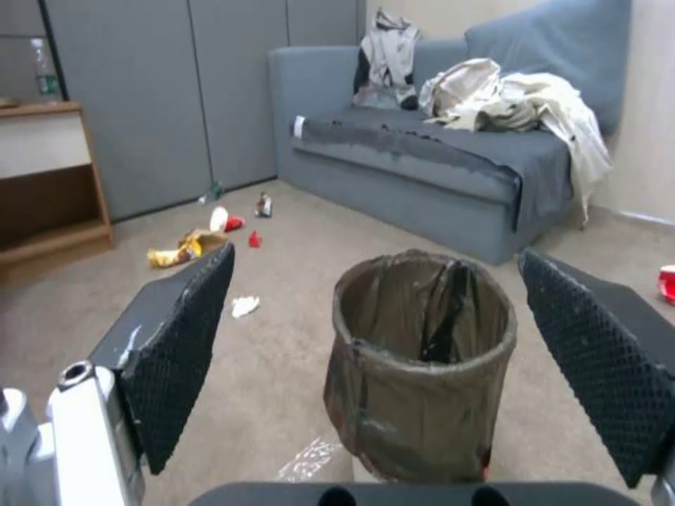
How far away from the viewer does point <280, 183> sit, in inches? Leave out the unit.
80.3

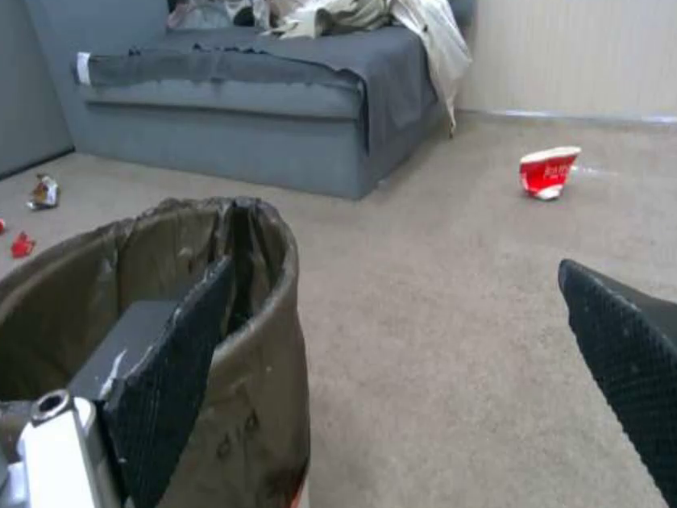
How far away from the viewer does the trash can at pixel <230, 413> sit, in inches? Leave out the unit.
11.0

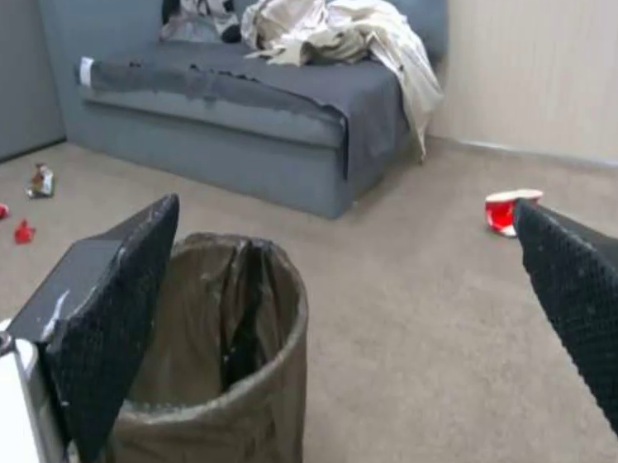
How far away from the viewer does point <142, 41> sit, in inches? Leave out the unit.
71.7

